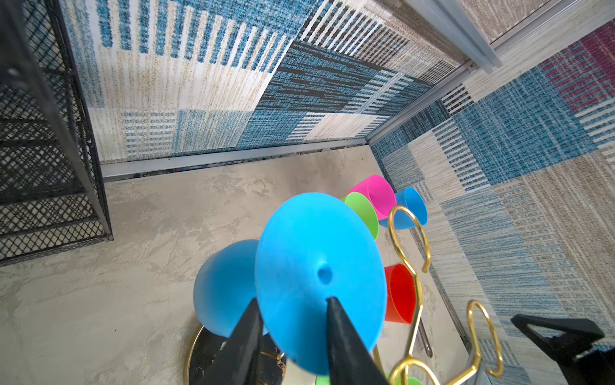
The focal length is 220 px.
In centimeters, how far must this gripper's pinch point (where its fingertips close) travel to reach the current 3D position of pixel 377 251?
5.7

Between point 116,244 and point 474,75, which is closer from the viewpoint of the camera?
point 116,244

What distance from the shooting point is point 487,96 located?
58.2 centimetres

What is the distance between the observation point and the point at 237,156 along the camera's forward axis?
0.485m

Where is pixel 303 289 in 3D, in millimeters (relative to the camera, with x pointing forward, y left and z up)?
(94, -3, -42)

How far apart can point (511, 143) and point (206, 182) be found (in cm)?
75.8

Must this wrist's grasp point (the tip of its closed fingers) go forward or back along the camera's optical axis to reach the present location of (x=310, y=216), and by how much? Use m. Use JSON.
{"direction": "forward", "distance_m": 0.018}

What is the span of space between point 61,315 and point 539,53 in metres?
0.986

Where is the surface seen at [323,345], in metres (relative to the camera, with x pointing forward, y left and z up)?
(0.088, -0.012, -0.061)

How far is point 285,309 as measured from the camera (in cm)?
8.7

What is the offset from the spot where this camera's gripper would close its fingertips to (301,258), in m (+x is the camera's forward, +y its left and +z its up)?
(0.006, -0.003, 0.019)

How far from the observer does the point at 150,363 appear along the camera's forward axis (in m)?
0.280

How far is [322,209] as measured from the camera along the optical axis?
117mm

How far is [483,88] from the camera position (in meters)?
0.586

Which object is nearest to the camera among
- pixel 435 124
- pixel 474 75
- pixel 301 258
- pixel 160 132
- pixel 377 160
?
pixel 301 258

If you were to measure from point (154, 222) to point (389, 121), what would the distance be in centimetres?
75.2

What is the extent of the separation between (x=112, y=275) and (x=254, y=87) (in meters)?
0.324

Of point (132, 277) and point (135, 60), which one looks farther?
point (132, 277)

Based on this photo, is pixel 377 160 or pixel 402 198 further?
pixel 377 160

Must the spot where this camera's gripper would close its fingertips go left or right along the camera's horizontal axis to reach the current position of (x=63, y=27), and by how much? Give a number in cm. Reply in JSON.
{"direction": "left", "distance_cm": 15.8}

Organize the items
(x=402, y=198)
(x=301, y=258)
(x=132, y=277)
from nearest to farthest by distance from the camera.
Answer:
(x=301, y=258)
(x=132, y=277)
(x=402, y=198)

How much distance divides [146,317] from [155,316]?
0.010m

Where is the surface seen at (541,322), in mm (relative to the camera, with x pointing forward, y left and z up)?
(275, -314, -163)

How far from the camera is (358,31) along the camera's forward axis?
0.333 meters

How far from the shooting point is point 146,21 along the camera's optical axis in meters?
0.207

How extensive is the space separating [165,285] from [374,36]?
493mm

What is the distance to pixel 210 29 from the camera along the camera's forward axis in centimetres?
23.9
